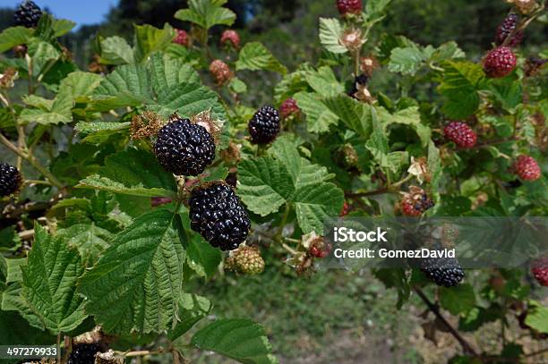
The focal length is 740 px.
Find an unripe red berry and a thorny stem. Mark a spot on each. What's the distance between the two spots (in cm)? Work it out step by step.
Unripe red berry: pixel (500, 62), depth ≈ 35.7 cm
Thorny stem: pixel (445, 322), depth ≈ 47.7 cm
Difference across the image ≈ 14.8 cm
Depth difference = 47.7 - 35.7 = 12.0 cm
Total distance = √(difference across the image² + depth difference²) = √(14.8² + 12.0²) = 19.1 cm
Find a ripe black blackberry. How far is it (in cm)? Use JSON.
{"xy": [218, 215], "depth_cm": 25.0}
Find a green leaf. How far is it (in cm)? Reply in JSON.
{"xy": [158, 88], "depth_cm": 30.1}
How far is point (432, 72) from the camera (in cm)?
41.5
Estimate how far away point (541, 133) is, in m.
0.384
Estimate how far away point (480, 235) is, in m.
0.368
